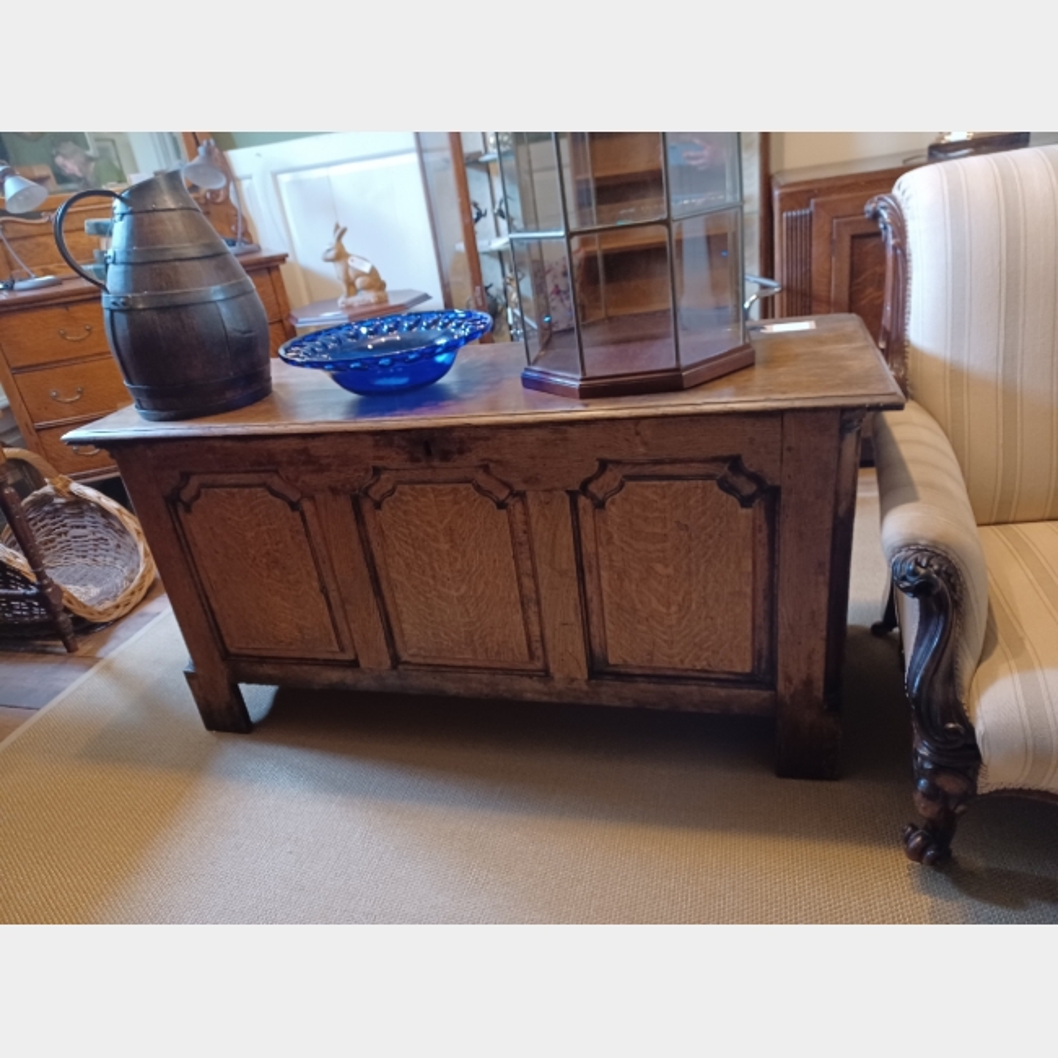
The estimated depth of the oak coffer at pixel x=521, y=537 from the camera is 5.8 feet.
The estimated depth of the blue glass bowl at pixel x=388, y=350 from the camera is 6.4 feet.
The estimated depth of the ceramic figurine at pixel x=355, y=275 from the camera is 9.3 feet.
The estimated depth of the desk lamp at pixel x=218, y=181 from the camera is 8.3 feet.
